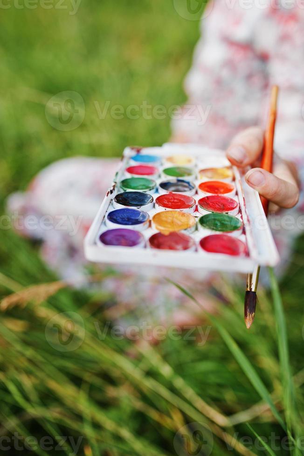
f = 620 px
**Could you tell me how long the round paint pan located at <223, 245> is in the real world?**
I'd guess 2.3 centimeters.

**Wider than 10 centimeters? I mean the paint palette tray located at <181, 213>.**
No.

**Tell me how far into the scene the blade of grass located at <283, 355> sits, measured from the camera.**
It's roughly 34.1 centimeters from the lens.

